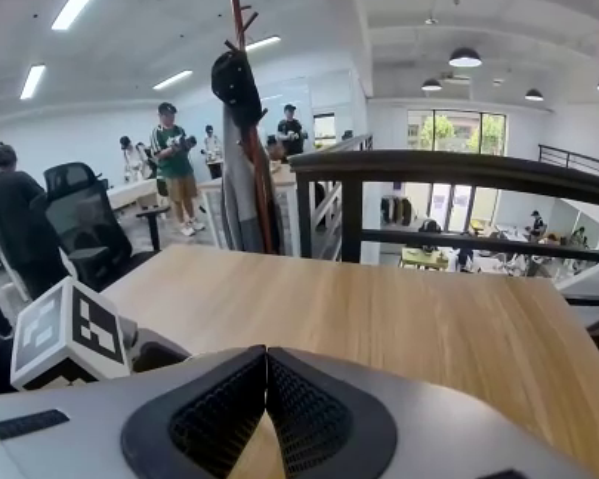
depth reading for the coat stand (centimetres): 83.1
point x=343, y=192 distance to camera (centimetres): 62.3
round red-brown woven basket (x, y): Round red-brown woven basket not visible.
